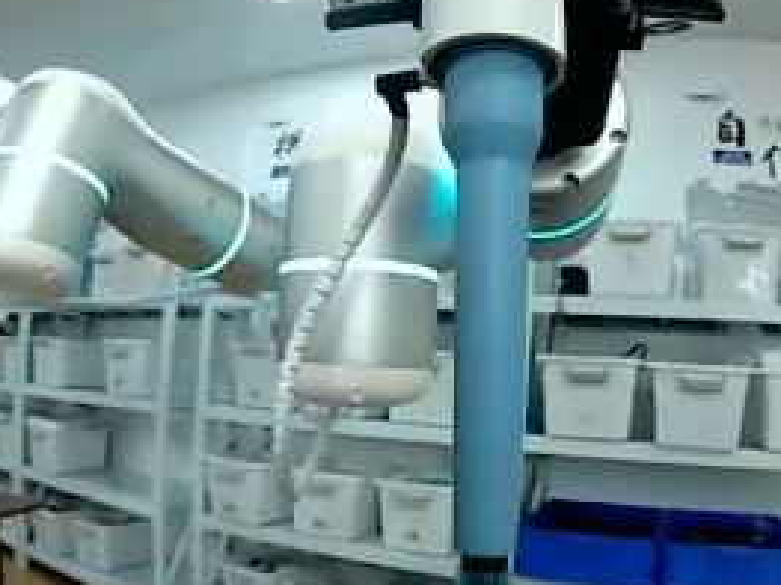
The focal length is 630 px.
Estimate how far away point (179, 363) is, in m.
2.470
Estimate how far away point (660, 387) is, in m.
1.659
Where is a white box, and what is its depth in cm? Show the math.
Position in the image: (589, 390)
Edge pixels: (545, 395), (634, 401)
Span in pixels = √((634 − 545)² + (401 − 395)²) = 89 px
Actual span ≈ 25.4 cm
Depth = focal length × actual span ÷ span in pixels = 630 × 25.4 ÷ 89 = 179.8 cm
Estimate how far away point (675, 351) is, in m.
2.123
